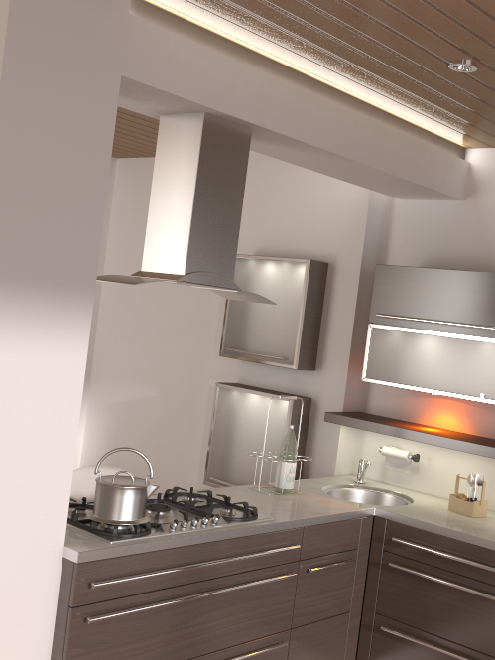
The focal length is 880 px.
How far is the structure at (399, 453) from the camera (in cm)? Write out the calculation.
Opposite edges: (379, 448), (420, 458)
Physical size ≈ 22.0 cm
Size in pixels = √((420 − 379)² + (458 − 448)²) = 42 px
Distance from the camera = focal length × physical size / size in pixels = 880 × 22.0 / 42 = 461.0 cm
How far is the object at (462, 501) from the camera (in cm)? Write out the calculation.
Opposite edges: (463, 476), (463, 515)
Physical size ≈ 18.7 cm
Size in pixels = 515 − 476 = 39 px
Distance from the camera = focal length × physical size / size in pixels = 880 × 18.7 / 39 = 421.9 cm
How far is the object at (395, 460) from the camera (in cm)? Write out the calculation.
Opposite edges: (380, 452), (411, 460)
Physical size ≈ 16.9 cm
Size in pixels = √((411 − 380)² + (460 − 452)²) = 32 px
Distance from the camera = focal length × physical size / size in pixels = 880 × 16.9 / 32 = 464.7 cm
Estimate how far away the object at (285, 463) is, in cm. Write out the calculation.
Opposite edges: (290, 425), (282, 493)
Physical size ≈ 32.1 cm
Size in pixels = √((290 − 282)² + (493 − 425)²) = 68 px
Distance from the camera = focal length × physical size / size in pixels = 880 × 32.1 / 68 = 415.4 cm
